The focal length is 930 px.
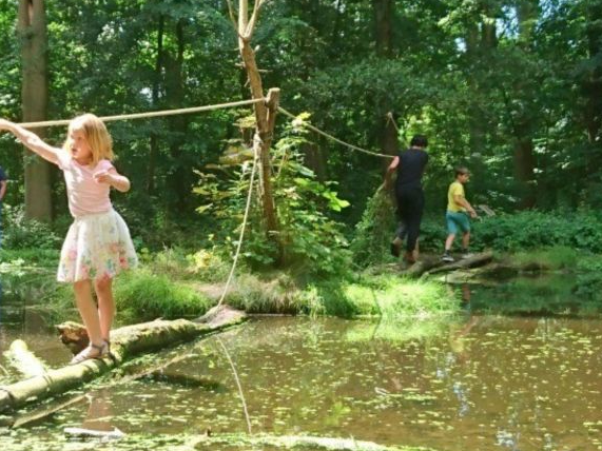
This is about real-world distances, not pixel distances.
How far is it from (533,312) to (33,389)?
5.75 metres

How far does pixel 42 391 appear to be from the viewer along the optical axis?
4743 mm

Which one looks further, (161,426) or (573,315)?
(573,315)

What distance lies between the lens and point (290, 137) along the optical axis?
9.79 metres

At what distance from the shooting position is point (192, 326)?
725 cm

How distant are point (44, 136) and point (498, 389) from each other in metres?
16.5

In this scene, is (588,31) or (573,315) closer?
(573,315)

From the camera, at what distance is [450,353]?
655 centimetres

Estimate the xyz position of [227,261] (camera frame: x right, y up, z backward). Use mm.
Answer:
(-769, -376, -9703)

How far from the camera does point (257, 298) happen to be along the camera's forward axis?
8.92 m

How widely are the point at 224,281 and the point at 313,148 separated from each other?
10.8m

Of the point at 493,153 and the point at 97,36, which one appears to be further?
the point at 493,153

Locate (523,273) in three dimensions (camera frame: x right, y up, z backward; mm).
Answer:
(3362, -721, -14164)

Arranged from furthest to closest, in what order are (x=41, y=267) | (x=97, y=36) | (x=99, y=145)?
(x=97, y=36) → (x=41, y=267) → (x=99, y=145)

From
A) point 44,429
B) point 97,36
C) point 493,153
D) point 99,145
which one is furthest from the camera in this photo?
point 493,153

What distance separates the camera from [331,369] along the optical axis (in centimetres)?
586

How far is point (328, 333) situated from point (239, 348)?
1.12 m

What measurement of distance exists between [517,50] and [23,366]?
15432 millimetres

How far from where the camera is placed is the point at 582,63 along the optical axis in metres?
20.9

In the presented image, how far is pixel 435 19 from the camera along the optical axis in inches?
868

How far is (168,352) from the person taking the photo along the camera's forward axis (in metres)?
6.65

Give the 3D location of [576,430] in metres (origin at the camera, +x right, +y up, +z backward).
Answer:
(1.26, -0.94, -4.31)

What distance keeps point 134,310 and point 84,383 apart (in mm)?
2757
